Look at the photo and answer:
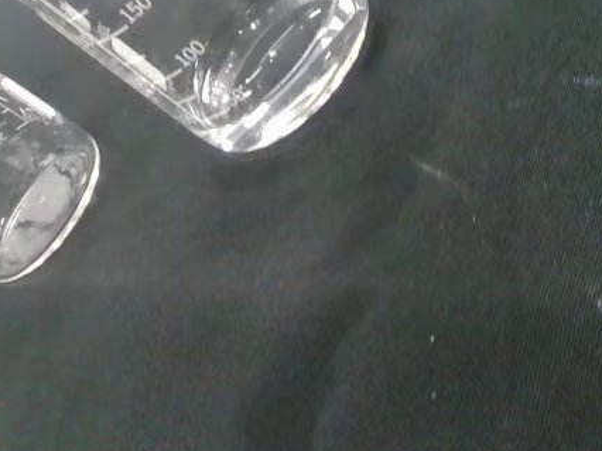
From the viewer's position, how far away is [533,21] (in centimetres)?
18.8

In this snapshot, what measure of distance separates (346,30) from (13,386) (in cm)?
14.3

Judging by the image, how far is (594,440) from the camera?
130 millimetres

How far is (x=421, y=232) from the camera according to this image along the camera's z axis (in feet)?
0.581

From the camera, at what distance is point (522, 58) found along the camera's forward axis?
0.604ft

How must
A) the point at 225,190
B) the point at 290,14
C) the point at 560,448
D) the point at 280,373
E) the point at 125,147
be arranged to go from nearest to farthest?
the point at 560,448 < the point at 280,373 < the point at 290,14 < the point at 225,190 < the point at 125,147

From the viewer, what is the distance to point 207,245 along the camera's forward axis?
0.229 m

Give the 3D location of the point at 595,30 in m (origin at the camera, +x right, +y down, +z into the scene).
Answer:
(0.060, -0.040, 0.174)

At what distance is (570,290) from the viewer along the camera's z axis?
146 mm

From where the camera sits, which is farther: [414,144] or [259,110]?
[259,110]

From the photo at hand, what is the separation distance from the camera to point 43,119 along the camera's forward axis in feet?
0.955

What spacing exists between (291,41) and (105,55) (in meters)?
0.047

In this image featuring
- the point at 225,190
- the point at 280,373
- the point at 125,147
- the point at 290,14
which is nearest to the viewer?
the point at 280,373

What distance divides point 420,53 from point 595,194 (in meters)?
0.072

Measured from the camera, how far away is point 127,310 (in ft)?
0.784

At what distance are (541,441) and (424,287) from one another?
0.041m

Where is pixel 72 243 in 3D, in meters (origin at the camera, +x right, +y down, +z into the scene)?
(-0.075, 0.006, 0.284)

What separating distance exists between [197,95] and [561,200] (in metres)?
0.104

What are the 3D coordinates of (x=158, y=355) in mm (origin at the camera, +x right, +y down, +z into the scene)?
(-35, 32, 218)

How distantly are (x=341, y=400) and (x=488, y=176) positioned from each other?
0.174 feet

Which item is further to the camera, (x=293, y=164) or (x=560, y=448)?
(x=293, y=164)

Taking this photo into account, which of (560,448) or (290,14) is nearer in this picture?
(560,448)

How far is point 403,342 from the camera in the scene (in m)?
0.165
